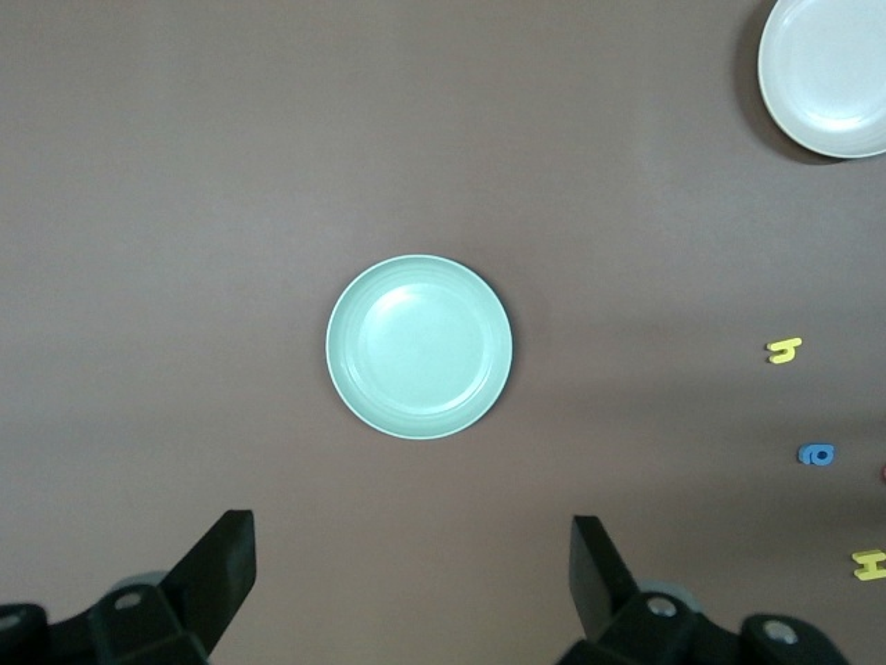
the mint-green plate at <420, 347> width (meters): 0.20
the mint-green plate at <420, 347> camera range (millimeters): 596
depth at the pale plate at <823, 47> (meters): 0.54
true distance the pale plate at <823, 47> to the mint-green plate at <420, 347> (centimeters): 52
